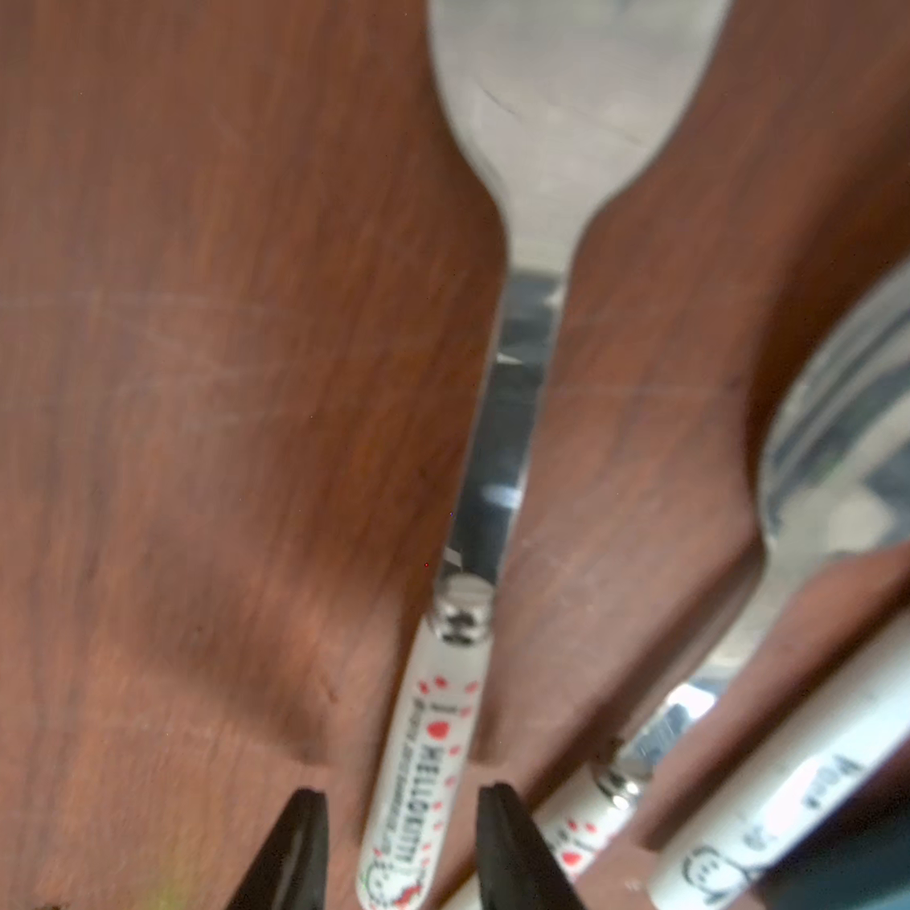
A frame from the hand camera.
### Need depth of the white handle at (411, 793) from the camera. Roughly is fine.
9 centimetres.

